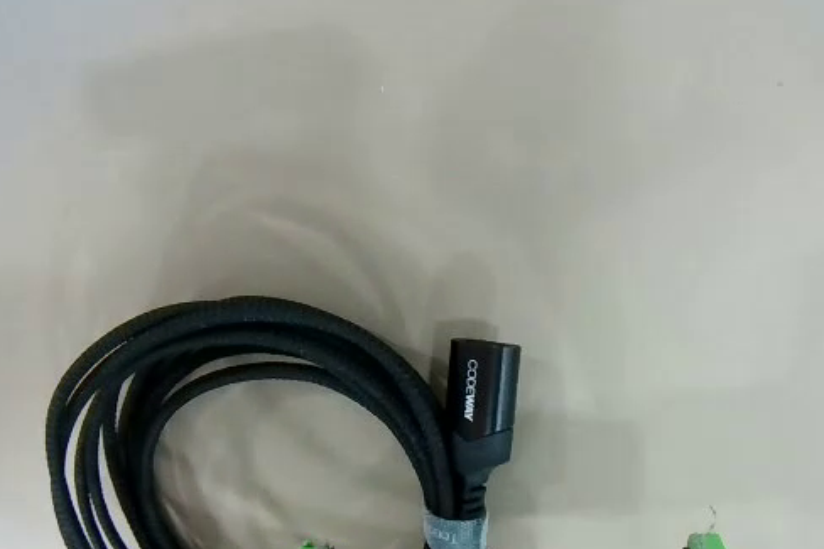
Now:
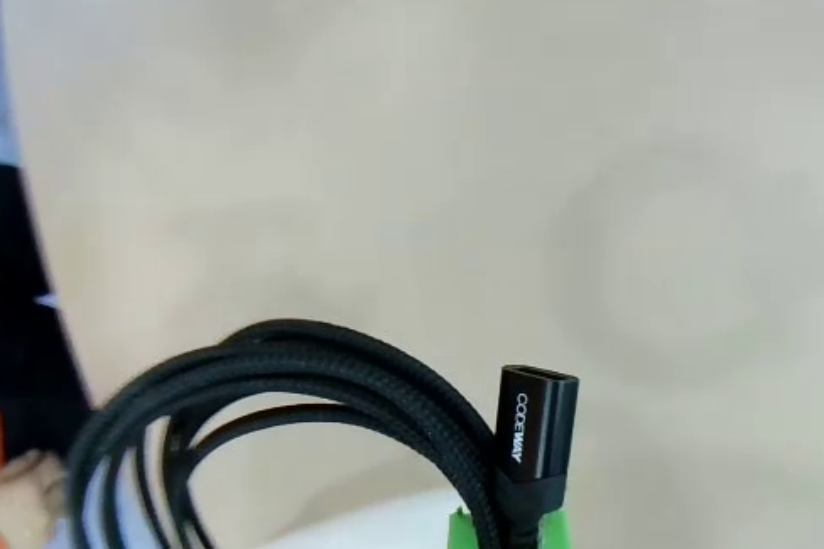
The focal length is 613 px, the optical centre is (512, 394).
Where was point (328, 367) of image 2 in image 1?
moved
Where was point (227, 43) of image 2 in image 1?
out of view
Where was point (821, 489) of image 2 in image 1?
out of view
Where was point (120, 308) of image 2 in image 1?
out of view
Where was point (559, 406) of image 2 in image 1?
moved
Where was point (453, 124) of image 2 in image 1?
out of view
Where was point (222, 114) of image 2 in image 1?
out of view
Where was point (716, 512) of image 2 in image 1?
out of view
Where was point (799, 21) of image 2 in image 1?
out of view
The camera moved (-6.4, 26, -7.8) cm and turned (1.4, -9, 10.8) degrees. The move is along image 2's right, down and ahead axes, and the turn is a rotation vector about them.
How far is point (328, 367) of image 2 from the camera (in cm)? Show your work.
In image 1: it moved, so can't triangulate
Depth by eye ≈ 12.9 cm
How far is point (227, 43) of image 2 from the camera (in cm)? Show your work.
In image 1: out of view, so can't triangulate
Depth by eye ≈ 27.7 cm
